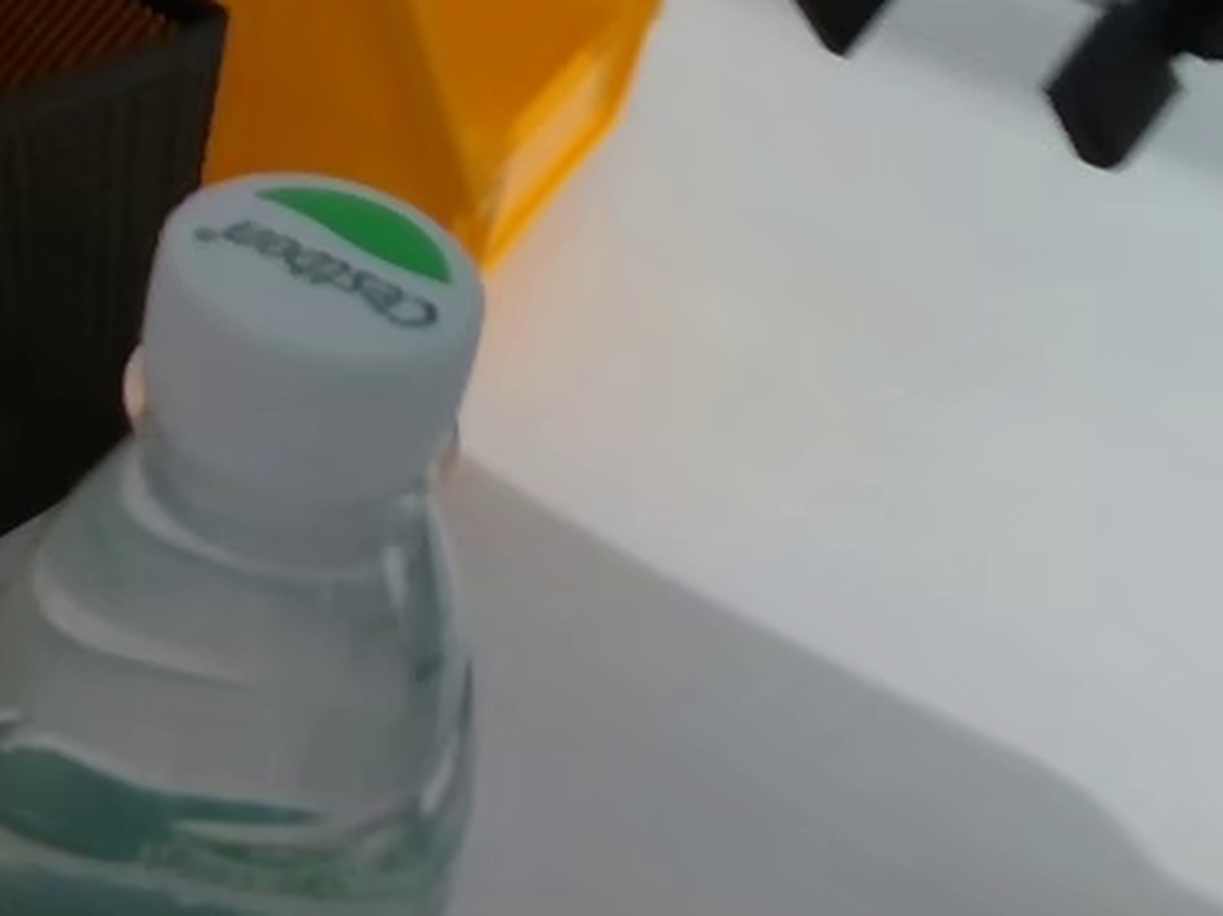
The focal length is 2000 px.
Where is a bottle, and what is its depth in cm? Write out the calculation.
Location: (229, 746)
Edge pixels: (0, 617), (464, 650)
Size in pixels = sqrt((464 - 0)^2 + (650 - 617)^2) = 465 px
Real size ≈ 4.8 cm
Distance = focal length * real size / size in pixels = 2000 * 4.8 / 465 = 20.6 cm
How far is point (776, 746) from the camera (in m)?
0.410
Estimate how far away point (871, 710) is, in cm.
42.7
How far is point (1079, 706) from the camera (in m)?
0.448
